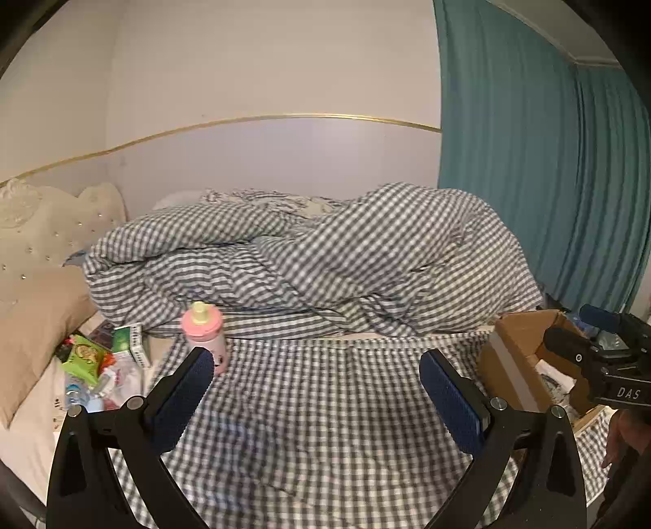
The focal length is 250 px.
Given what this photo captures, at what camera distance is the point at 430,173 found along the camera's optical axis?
3.962 ft

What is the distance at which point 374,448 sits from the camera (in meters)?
0.33

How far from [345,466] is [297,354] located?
0.884 ft

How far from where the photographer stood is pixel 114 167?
3.662ft

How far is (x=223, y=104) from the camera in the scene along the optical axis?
3.357 ft

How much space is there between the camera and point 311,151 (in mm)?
1168

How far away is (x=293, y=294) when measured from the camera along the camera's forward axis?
1.714 feet

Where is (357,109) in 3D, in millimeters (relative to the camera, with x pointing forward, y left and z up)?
(1058, -211, 862)

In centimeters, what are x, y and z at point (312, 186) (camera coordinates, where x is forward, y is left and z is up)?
(125.8, 1.6, 48.2)

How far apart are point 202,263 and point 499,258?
73.2 cm

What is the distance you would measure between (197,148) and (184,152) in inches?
3.55

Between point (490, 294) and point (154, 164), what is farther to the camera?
point (154, 164)

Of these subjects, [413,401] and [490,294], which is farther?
[490,294]

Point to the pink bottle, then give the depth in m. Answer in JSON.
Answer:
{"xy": [204, 341], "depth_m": 0.422}

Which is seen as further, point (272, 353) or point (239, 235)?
point (239, 235)

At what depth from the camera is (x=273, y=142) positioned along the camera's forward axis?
114.1 cm

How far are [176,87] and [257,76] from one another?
483 mm

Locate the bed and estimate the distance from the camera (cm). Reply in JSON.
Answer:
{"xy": [309, 411], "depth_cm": 40.1}

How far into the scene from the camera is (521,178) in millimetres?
1216
